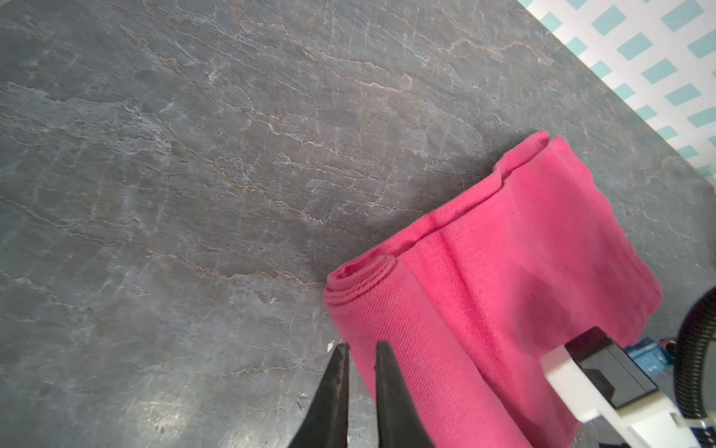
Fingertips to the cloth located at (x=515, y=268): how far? Something like 7.9 inches.
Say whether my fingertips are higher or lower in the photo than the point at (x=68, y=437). In the photo, the fingertips appear higher than the point at (x=68, y=437).
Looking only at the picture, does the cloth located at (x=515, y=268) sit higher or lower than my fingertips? The cloth located at (x=515, y=268) is higher in the picture.
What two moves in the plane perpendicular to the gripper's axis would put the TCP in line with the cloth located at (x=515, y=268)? Move the gripper 5.7 inches to the right and 2.3 inches down.
